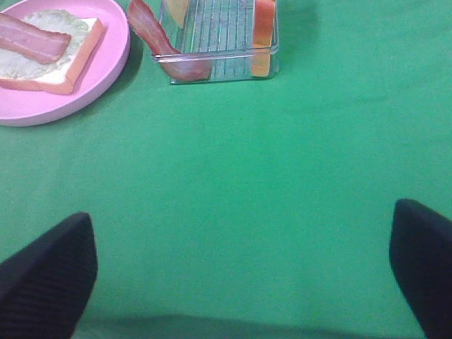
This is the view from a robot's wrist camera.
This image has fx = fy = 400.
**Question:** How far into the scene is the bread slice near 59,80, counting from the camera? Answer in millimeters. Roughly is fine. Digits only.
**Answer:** 435

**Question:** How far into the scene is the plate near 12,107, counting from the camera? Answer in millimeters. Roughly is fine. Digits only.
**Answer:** 445

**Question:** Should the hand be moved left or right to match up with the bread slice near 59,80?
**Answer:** left

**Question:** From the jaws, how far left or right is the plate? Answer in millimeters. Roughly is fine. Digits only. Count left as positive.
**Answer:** 235

